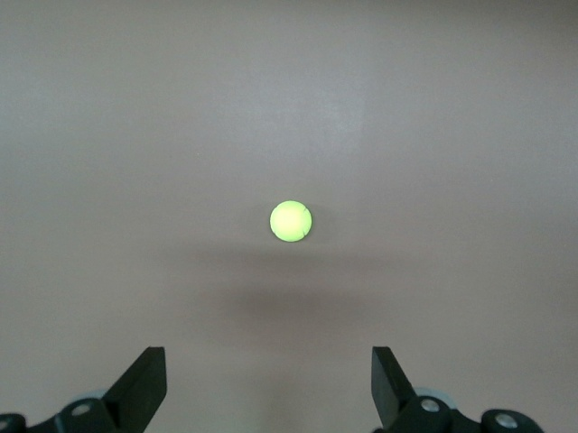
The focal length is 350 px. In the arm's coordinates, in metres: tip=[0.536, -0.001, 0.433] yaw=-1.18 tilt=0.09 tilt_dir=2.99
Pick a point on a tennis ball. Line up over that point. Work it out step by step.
Tennis ball: pixel (290, 216)
Where the gripper would land: (296, 219)
Gap right in the picture ≈ -0.010 m
Gap up in the picture ≈ 0.004 m
Picture right, in the arm's axes = (cos(yaw), sin(yaw)) = (cos(-1.18), sin(-1.18)) = (0.381, -0.925)
Picture up, in the arm's axes = (-sin(yaw), cos(yaw)) = (0.925, 0.381)
Move = gap right × picture right + gap up × picture up = -0.010 × (0.381, -0.925) + 0.004 × (0.925, 0.381) = (0.000, 0.011) m
New position = tip + move = (0.536, -0.001) + (0.000, 0.011) = (0.536, 0.010) m
Distance to move = √(0.000² + 0.011²) = 0.011 m
Already lined up (within 0.02 m)? 0.011 < 0.02, so yes
